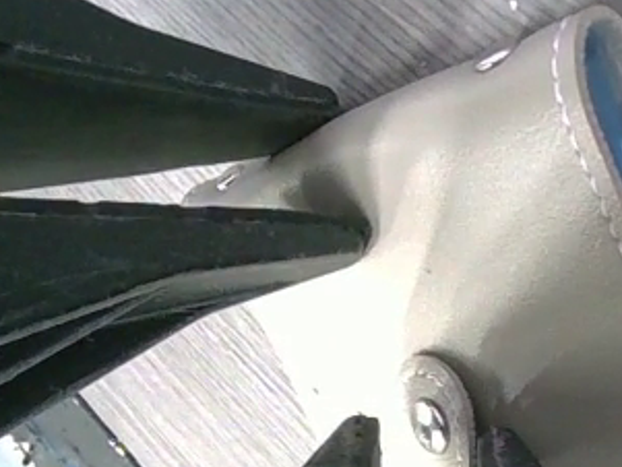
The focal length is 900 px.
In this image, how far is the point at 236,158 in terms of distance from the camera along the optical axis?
0.525 feet

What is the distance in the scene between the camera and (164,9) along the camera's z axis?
0.626 feet

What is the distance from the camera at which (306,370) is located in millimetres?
186

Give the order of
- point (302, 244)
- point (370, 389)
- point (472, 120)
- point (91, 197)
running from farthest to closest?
point (91, 197), point (370, 389), point (302, 244), point (472, 120)

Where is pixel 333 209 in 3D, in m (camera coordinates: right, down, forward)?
(0.004, -0.004, 0.152)

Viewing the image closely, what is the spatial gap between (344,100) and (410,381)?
50 mm

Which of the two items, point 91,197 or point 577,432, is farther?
point 91,197

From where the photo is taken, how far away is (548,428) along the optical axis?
0.130 m

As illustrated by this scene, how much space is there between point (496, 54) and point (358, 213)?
0.125 feet

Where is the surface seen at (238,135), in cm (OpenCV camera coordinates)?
(-1.1, -1.5, 14.8)

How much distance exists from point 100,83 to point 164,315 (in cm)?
4.3

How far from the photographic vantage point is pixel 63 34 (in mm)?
121

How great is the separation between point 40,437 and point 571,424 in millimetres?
337

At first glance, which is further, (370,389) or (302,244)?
(370,389)

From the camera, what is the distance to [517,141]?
114 millimetres

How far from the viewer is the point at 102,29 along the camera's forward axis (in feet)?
0.415

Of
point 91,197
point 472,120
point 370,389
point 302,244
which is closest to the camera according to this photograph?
point 472,120

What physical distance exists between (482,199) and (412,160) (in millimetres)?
14

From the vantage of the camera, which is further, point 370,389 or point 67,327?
point 370,389

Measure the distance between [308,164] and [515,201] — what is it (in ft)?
0.145

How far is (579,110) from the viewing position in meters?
0.103

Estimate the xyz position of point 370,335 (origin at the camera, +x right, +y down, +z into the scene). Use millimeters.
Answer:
(11, 19, 161)

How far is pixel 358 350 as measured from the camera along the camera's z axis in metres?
0.166
